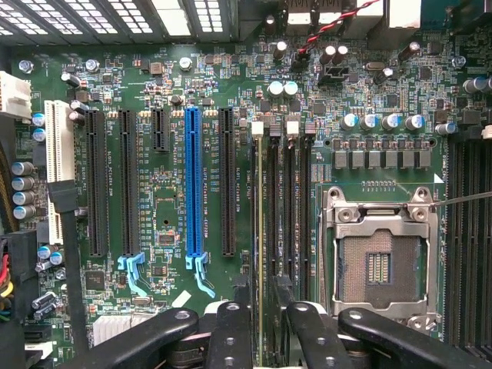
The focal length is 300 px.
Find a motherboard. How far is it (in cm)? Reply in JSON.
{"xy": [221, 161], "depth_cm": 18.8}
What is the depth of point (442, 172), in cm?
19.2
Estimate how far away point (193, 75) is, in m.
0.190
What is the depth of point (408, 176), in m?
0.192
